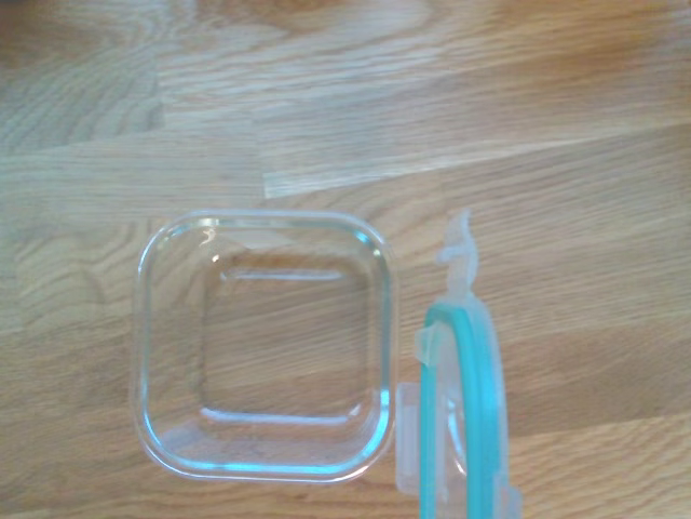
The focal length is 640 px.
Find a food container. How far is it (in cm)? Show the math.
Location: (265, 378)
Endpoints: (325, 482), (329, 212)
Apparent span = √((329 - 325)² + (482 - 212)²) = 270 px
True span ≈ 14.5 cm
Distance = focal length · true span / apparent span = 640 · 14.5 / 270 = 34.4 cm
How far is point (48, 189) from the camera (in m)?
0.380
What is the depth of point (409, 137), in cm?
36.8
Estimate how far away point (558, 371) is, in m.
0.354
